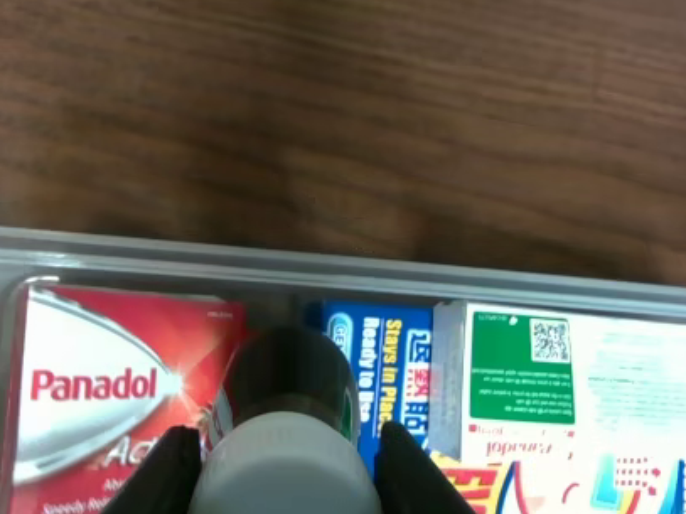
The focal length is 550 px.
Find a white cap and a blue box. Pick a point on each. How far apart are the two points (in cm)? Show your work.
White cap: pixel (284, 511), depth ≈ 7.2 cm
Blue box: pixel (380, 334), depth ≈ 19.6 cm
Offset in the image plane ≈ 3.8 cm
Depth offset = 19.6 − 7.2 = 12.4 cm
Total distance = √(offset in the image plane² + depth offset²) = √(3.8² + 12.4²) = 13.0 cm
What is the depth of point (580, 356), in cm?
18.3
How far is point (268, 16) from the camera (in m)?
0.22
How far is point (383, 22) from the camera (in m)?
0.23
